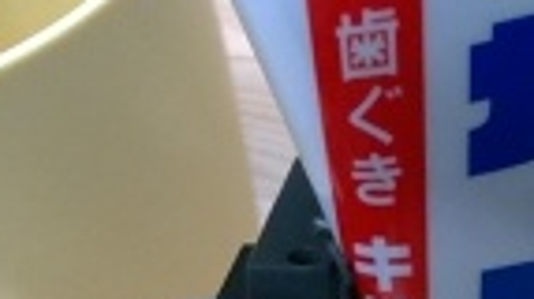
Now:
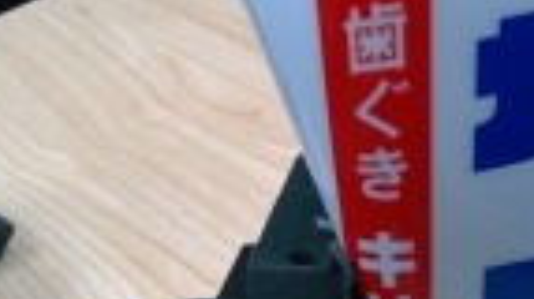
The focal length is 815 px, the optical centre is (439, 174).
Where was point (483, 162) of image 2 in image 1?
moved
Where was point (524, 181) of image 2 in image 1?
moved
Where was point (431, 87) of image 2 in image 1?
moved
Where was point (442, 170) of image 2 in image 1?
moved
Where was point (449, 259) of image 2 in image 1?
moved
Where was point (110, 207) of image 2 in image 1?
out of view
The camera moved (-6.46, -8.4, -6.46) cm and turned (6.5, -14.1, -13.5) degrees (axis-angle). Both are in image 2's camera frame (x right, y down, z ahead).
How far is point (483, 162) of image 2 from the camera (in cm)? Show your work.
Match in image 1: it moved, so can't triangulate
Estimated depth ≈ 6.2 cm
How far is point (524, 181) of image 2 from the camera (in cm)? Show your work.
Match in image 1: it moved, so can't triangulate
Estimated depth ≈ 6.3 cm
